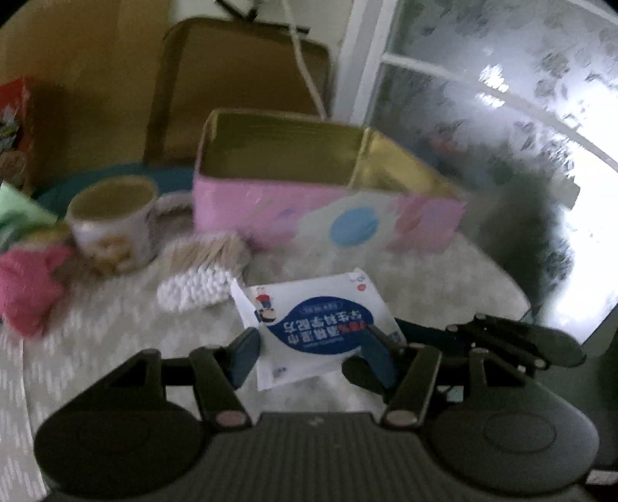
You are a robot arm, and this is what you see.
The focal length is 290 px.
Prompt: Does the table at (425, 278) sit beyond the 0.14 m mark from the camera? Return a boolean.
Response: True

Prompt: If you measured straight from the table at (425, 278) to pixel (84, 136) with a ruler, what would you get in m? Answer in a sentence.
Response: That's roughly 0.540 m.

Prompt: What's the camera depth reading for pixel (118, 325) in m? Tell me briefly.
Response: Estimated at 0.158 m.

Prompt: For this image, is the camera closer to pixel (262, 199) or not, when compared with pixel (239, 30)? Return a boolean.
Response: True

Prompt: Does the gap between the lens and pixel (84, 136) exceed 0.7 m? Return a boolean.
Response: False

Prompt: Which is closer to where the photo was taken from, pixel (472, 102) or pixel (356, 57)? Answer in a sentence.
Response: Pixel (472, 102) is in front.

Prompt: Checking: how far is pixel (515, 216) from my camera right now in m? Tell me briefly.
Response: Somewhere near 0.406 m.

